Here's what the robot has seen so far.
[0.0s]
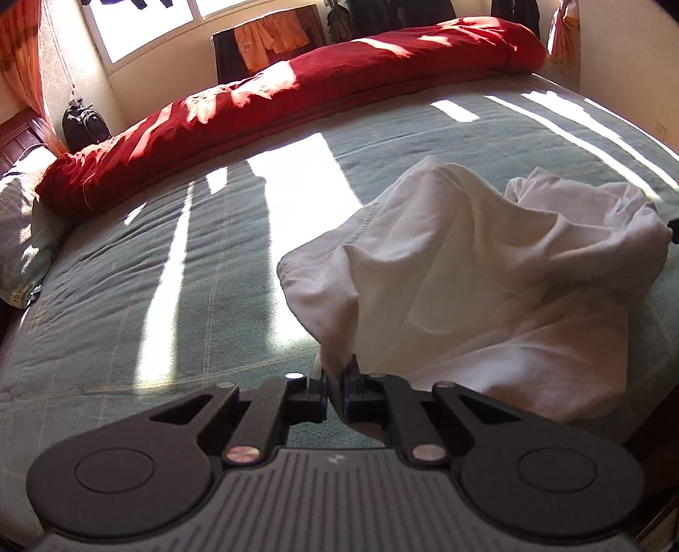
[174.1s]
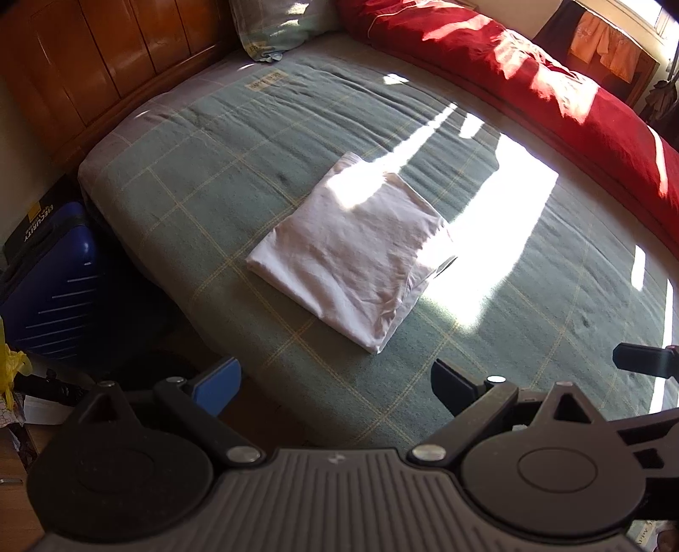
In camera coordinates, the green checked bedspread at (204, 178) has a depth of 0.536 m.
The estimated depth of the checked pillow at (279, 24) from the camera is 0.708 m.
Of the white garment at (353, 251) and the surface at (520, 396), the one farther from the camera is the white garment at (353, 251).
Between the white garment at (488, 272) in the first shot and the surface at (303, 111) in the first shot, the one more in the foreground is the white garment at (488, 272) in the first shot.
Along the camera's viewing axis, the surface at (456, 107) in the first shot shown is 0.610 m out.
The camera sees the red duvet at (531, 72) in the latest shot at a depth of 0.618 m.
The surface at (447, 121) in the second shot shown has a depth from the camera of 0.651 m.
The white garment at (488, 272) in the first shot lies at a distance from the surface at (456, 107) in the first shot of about 0.609 m.
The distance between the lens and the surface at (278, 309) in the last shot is 0.437 m.
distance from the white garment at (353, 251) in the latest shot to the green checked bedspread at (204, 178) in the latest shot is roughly 0.322 m
